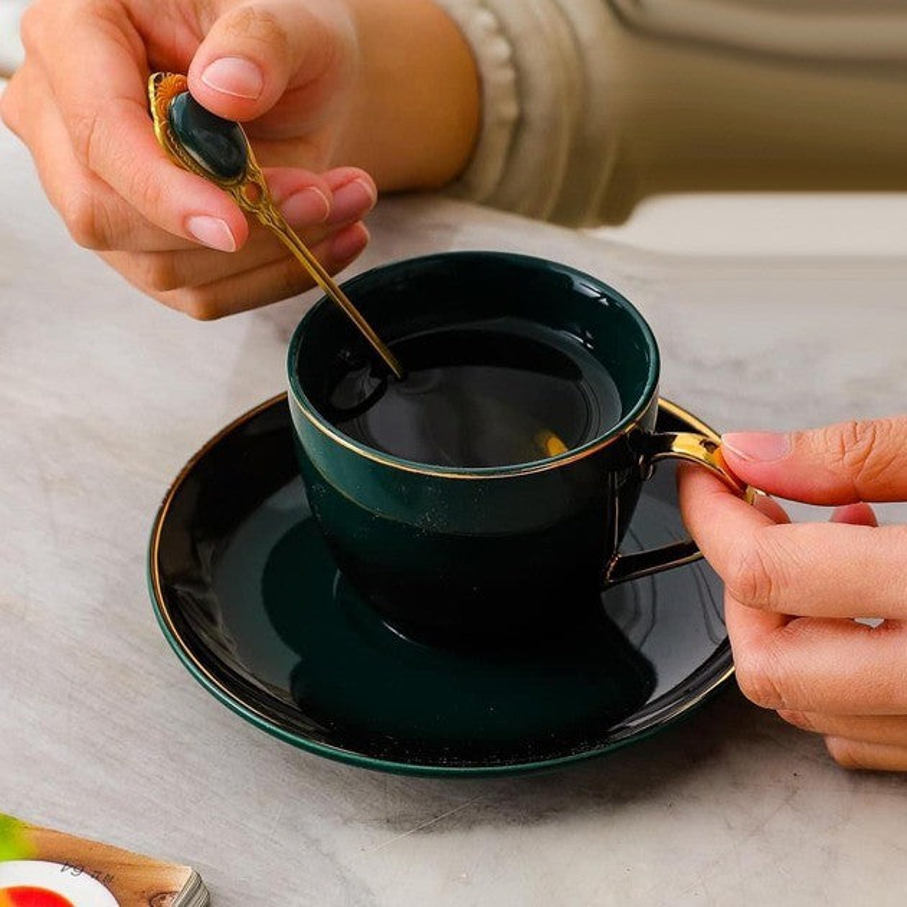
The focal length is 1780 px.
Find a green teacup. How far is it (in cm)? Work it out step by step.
Position in the image: (500, 507)
Opposite edges: (370, 274), (586, 602)
Span in the image = sqrt((586 - 370)^2 + (602 - 274)^2) = 393 px
Real span: about 9.4 cm
Depth = focal length * real span / span in the image = 1780 * 9.4 / 393 = 42.6 cm
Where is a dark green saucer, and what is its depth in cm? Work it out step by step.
Position in the image: (396, 681)
Opposite edges: (150, 573), (707, 694)
Span in the image = sqrt((707 - 150)^2 + (694 - 573)^2) = 570 px
Real span: about 14.1 cm
Depth = focal length * real span / span in the image = 1780 * 14.1 / 570 = 44.0 cm
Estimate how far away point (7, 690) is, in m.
0.449
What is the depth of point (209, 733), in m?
0.437
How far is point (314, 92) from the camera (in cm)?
57.7
